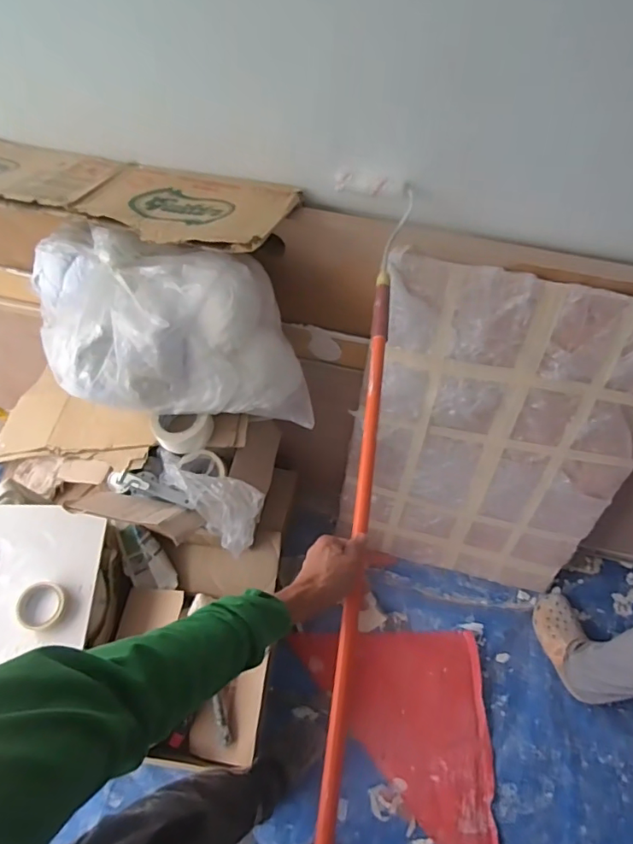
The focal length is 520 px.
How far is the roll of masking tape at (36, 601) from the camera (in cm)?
103.0
